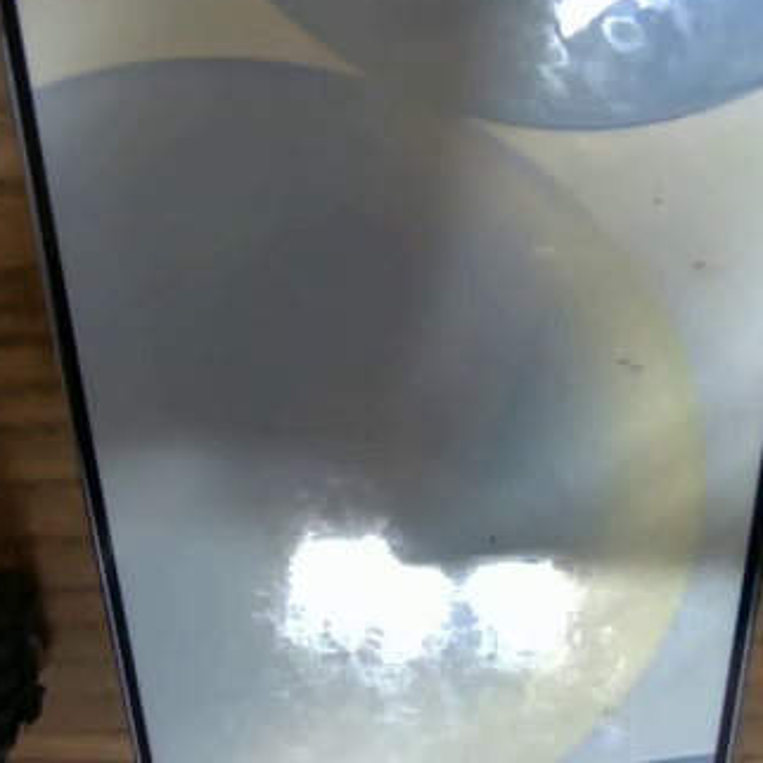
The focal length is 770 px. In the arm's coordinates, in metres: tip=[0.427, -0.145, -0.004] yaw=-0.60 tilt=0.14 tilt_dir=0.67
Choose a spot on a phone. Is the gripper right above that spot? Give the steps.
Phone: pixel (427, 138)
Spot straight below the gripper: (397, 610)
Offset right in the picture ≈ 0.002 m
Offset up in the picture ≈ 0.057 m
Picture right, in the arm's axes = (cos(yaw), sin(yaw)) = (cos(-0.60), sin(-0.60)) = (0.825, -0.565)
Picture up, in the arm's axes = (-sin(yaw), cos(yaw)) = (0.565, 0.825)
Move = offset right × picture right + offset up × picture up = 0.002 × (0.825, -0.565) + 0.057 × (0.565, 0.825) = (0.034, 0.046) m
Target = tip + move = (0.427, -0.145) + (0.034, 0.046) = (0.461, -0.099) m
Length of the move = √(0.034² + 0.046²) = 0.057 m
Lined up (within 0.02 m)? 0.057 ≥ 0.02, so no
